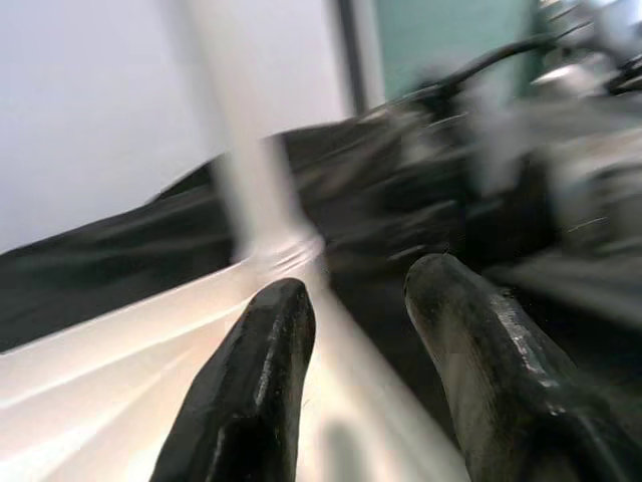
Input: What depth does the camera see the spot at (489, 307) at? Roughly is fine.
Output: 7 centimetres
Input: I'm checking: the spot at (422, 327) further than 20 centimetres from the camera?
Output: No
Input: Looking at this photo, is the spot at (438, 332) farther from the camera than the spot at (192, 397)?
Output: Yes
